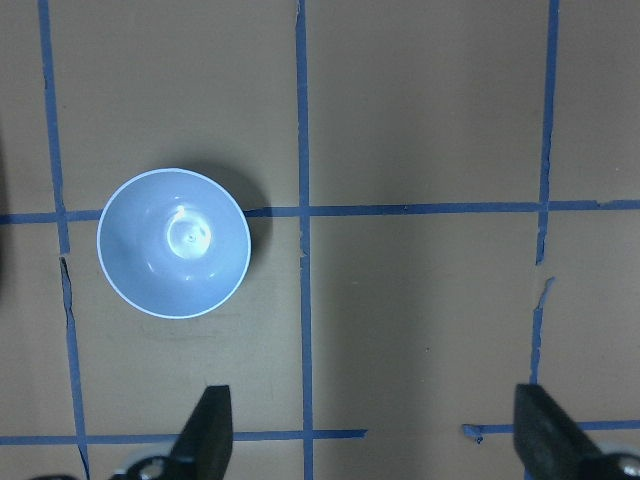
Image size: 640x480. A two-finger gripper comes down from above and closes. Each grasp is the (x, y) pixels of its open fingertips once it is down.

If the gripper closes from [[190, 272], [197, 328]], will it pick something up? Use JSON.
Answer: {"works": true}

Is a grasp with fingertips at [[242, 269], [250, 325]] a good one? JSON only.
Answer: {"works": false, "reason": "finger_hits_object"}

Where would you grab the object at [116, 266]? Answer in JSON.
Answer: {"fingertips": [[143, 165], [178, 231]]}

